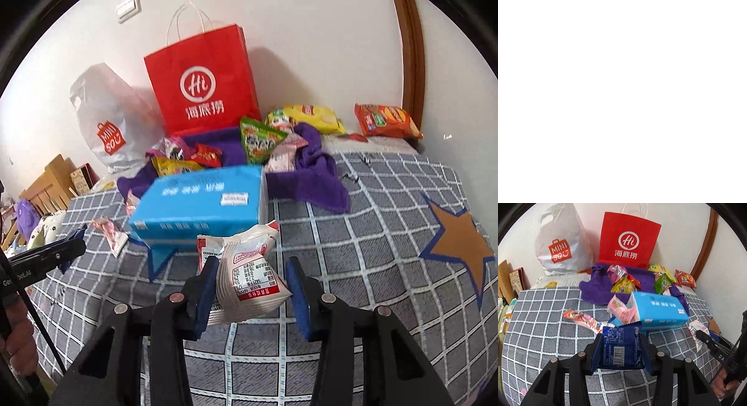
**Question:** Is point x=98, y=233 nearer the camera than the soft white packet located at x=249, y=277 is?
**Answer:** No

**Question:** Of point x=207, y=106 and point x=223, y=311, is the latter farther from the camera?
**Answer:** No

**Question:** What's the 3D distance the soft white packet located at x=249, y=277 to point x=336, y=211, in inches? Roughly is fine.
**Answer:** 6

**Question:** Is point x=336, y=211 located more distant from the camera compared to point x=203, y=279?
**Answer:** Yes

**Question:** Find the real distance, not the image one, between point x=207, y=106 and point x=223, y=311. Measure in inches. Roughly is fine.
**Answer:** 16

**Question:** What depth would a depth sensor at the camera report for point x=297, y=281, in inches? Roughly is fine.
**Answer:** 4

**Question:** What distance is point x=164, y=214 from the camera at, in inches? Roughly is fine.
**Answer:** 7

